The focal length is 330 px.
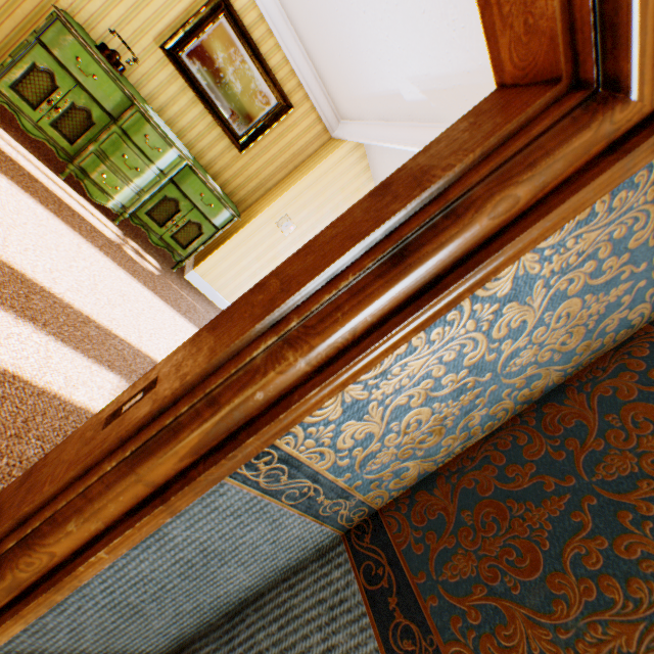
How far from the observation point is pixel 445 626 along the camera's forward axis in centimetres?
93

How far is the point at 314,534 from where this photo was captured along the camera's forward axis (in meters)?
1.19

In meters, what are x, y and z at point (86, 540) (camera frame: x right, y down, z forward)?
(-0.59, 0.52, 0.80)

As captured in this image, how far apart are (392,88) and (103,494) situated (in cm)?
367

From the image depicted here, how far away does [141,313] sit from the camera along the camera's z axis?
320 cm

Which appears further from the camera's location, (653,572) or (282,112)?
(282,112)

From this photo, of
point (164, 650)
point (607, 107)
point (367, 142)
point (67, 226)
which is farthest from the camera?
point (367, 142)

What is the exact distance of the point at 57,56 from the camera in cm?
316

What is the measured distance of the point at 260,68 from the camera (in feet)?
14.1

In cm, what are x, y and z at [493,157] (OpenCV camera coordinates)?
(33, -34, 66)

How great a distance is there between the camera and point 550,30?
591mm

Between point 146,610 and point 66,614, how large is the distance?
0.23m

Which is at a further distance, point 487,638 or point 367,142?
point 367,142

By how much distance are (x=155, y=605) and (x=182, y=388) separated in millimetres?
931

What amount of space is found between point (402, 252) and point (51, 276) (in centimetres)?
291

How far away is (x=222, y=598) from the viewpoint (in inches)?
48.5

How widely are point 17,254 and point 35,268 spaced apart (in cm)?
13

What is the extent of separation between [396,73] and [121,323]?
3.23m

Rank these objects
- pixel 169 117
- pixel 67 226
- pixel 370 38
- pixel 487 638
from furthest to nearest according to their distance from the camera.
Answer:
pixel 169 117 > pixel 67 226 > pixel 370 38 > pixel 487 638

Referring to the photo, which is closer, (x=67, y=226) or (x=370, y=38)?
(x=370, y=38)

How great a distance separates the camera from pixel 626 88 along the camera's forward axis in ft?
1.98

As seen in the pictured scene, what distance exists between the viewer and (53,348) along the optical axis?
6.84 ft

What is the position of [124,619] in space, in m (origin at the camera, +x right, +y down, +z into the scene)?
(-0.68, 0.99, 1.10)
